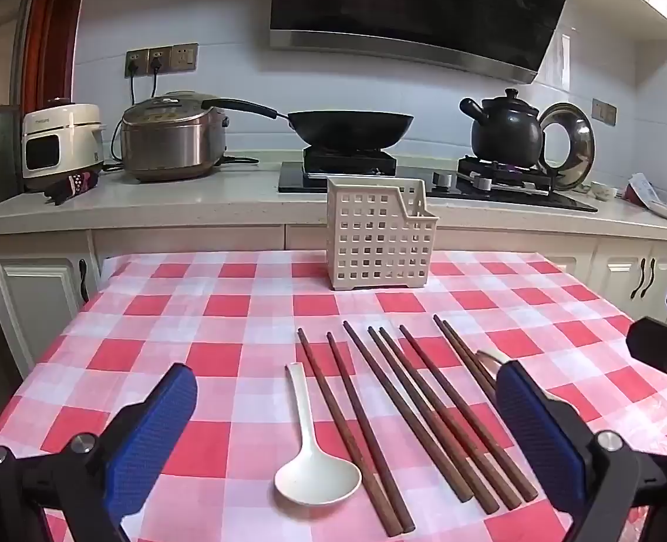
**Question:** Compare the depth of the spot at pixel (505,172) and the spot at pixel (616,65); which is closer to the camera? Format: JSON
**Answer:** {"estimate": "spot at pixel (505,172)"}

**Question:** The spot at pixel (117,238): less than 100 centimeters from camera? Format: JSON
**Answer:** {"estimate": true}

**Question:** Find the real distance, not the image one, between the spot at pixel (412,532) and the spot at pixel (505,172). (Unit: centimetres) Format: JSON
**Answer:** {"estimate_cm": 87.2}

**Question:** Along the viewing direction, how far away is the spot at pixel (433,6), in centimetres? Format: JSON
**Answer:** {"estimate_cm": 81.3}

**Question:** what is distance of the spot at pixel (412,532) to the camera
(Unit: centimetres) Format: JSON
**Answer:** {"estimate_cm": 18.1}

